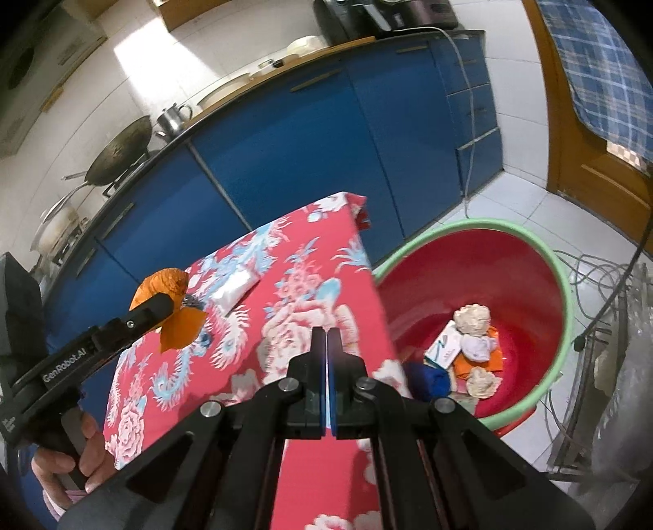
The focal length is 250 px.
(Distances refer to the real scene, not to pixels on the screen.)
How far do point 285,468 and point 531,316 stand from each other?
0.35 m

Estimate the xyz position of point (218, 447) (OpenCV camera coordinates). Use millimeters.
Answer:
(-31, 52, 56)

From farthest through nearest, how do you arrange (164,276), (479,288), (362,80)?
(362,80) > (479,288) > (164,276)

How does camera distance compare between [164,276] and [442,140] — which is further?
[442,140]

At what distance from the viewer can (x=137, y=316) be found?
0.13m

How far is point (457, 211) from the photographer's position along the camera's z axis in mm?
1009

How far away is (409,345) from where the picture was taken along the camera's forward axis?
16.35 inches

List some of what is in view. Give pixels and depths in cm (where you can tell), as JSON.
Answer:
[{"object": "red basin", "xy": [531, 285], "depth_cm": 23.7}, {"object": "wire rack", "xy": [591, 326]}]

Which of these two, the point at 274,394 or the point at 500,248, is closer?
the point at 274,394

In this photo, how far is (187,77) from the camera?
69.8 cm

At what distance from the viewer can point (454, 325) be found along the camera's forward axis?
1.334 ft

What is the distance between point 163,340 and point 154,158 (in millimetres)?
522

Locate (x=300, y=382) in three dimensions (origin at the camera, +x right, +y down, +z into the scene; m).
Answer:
(-0.008, 0.039, 0.082)

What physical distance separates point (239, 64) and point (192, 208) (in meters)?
0.74

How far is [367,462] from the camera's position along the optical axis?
0.14 metres

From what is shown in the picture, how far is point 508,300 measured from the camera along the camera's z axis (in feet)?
1.01

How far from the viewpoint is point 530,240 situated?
206 mm

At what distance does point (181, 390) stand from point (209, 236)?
48.3 centimetres
